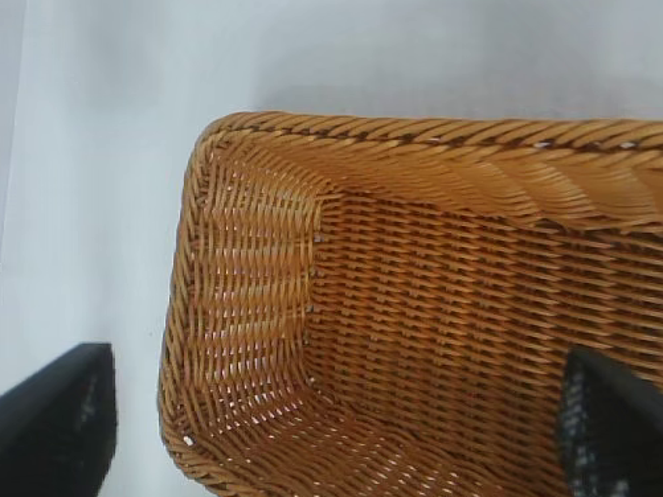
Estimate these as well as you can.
how far away is pixel (66, 434) from pixel (470, 254)
Report lengths in inches. No need to be exact. Answer in a sentence.
=> As the crow flies, pixel (470, 254) to pixel (66, 434) is 10 in.
How much more distant from the viewpoint is pixel (155, 152) than pixel (66, 434) (inches)? No need to be exact. Answer in a sentence.
=> The camera's distance to pixel (155, 152) is greater than its distance to pixel (66, 434) by 17 in.
What's the camera depth reading for pixel (237, 271) (inches)? No need to be exact. Answer in a sentence.
=> Pixel (237, 271) lies at roughly 15 in from the camera.
Compute the depth of pixel (281, 495) in camera coordinates. Report lengths in inches. No need to be exact. Answer in a sentence.
=> Pixel (281, 495) lies at roughly 13 in from the camera.
How much distance lies between pixel (281, 495) and pixel (101, 455), point to point (inches)? No need to be exact. Answer in a sentence.
=> The 3D distance between pixel (281, 495) and pixel (101, 455) comes to 9 in.
Is pixel (589, 440) nearer to the camera than pixel (470, 254), or the other way round? Answer in a sentence.
=> Between pixel (470, 254) and pixel (589, 440), the one more in the foreground is pixel (589, 440).
Distance of pixel (101, 455) from camera < 9 in? Write 1 for yes and 0 for no.
=> 1
how far apart pixel (237, 271) and pixel (155, 152)
Report lengths in inches. No need to be exact. Answer in a sentence.
=> The actual distance between pixel (237, 271) and pixel (155, 152) is close to 8 in.
